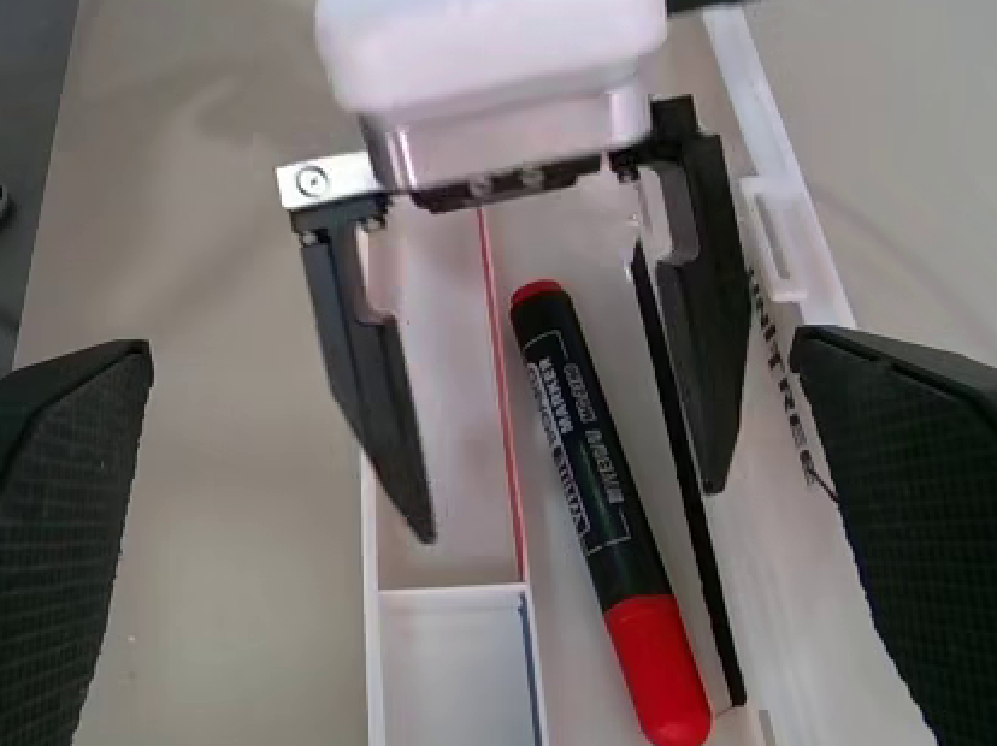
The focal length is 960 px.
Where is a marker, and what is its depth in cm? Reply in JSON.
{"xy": [596, 472], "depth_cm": 24.8}
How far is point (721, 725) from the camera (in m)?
0.226
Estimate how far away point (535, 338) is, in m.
0.274
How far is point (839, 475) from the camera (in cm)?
9.4
